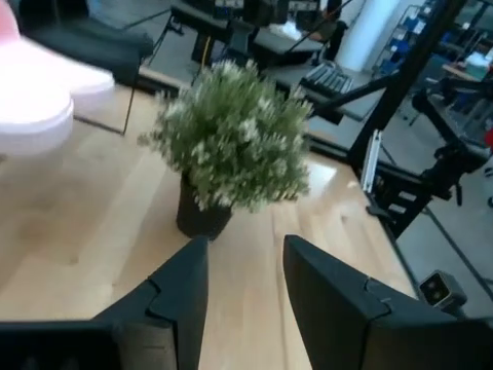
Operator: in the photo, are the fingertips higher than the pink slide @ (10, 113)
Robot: No.
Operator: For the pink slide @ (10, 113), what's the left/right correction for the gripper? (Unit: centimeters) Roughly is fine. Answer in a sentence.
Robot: The side offset from the fingertips to the pink slide @ (10, 113) works out to 15 centimeters to the left.
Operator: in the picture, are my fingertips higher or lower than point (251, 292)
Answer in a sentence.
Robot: The fingertips are higher in the picture.
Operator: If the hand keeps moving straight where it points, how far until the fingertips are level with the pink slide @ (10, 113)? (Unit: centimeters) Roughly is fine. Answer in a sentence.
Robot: Looking down the gripper's axis, the fingertips are behind the pink slide @ (10, 113) by 13 centimeters.
